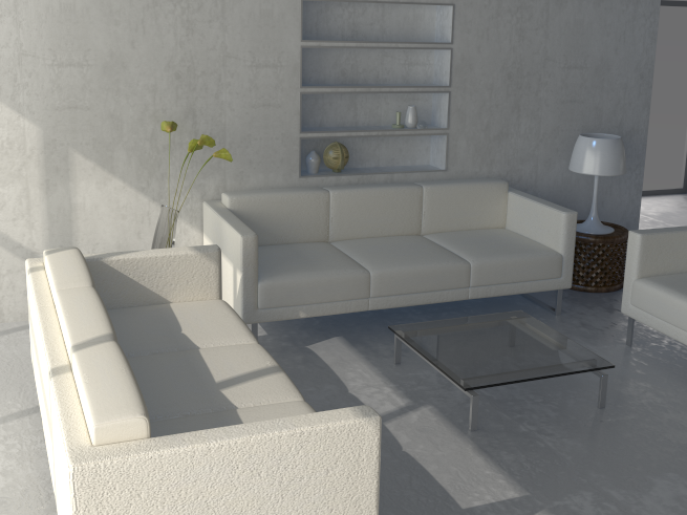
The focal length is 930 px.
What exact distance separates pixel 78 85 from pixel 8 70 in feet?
1.06

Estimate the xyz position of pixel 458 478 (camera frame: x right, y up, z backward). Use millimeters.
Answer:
(420, -802, -3385)

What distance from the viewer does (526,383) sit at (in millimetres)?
4228

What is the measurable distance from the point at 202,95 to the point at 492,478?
8.61ft

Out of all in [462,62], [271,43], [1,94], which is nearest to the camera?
[1,94]

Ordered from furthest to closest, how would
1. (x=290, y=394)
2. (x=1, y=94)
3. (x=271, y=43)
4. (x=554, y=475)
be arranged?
(x=271, y=43), (x=1, y=94), (x=554, y=475), (x=290, y=394)

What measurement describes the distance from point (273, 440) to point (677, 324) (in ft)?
8.42

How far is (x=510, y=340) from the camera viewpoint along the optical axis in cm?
422

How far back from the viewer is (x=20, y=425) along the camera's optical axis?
149 inches

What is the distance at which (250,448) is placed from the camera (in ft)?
7.89

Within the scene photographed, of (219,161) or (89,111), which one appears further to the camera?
(219,161)

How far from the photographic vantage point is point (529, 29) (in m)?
5.54

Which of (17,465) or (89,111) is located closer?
(17,465)

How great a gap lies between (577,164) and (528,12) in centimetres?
97

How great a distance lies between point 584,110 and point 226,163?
2337 millimetres

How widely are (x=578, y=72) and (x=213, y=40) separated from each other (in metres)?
2.32

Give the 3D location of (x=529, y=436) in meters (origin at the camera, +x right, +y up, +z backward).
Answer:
(0.74, -0.72, -3.71)

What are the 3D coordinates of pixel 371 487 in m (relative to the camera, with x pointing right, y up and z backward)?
(0.08, -0.63, -2.57)

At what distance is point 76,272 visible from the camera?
353 cm

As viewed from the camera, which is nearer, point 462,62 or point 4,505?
point 4,505

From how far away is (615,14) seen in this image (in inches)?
225

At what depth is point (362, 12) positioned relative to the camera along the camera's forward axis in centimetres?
537

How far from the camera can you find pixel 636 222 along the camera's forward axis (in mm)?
6212
